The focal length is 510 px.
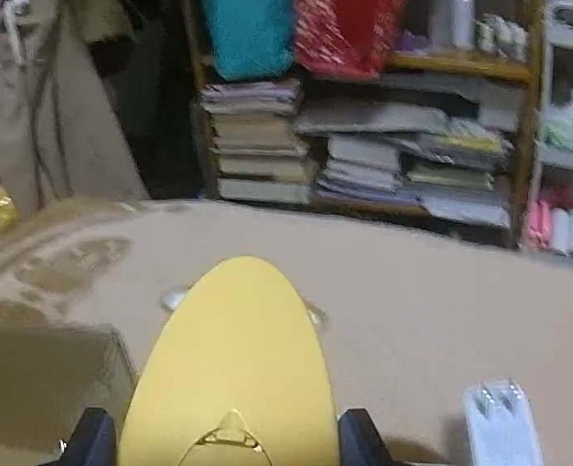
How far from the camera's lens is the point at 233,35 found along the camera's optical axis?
91.3cm

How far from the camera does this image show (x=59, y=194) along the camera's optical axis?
106.1 cm

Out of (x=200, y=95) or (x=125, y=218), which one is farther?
(x=200, y=95)

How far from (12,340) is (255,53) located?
33.17 inches

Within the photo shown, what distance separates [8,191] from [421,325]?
0.984m

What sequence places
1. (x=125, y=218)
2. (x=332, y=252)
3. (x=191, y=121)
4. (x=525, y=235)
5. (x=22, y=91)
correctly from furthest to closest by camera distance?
1. (x=191, y=121)
2. (x=525, y=235)
3. (x=22, y=91)
4. (x=125, y=218)
5. (x=332, y=252)

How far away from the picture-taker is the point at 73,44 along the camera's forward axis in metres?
0.925

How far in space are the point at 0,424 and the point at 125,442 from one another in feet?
0.615

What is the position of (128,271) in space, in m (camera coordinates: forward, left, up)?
(0.399, 0.129, -0.031)

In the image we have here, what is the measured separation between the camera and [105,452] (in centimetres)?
9.5

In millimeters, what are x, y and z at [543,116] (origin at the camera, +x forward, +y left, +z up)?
(865, -495, 231)

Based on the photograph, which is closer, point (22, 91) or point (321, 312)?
point (321, 312)

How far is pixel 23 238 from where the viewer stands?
0.492m

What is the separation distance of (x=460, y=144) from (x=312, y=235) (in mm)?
669

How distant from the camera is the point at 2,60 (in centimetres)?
88.3

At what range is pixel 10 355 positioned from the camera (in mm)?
194

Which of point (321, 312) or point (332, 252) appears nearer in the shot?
point (321, 312)

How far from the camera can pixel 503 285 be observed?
14.38 inches

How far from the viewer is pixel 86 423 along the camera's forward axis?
0.097 metres

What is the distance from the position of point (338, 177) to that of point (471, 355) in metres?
0.804

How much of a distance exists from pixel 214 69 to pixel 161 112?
225mm

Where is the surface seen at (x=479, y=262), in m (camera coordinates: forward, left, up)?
(0.390, -0.157, -0.020)

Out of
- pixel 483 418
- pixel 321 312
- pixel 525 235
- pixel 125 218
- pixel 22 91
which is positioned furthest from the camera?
pixel 525 235
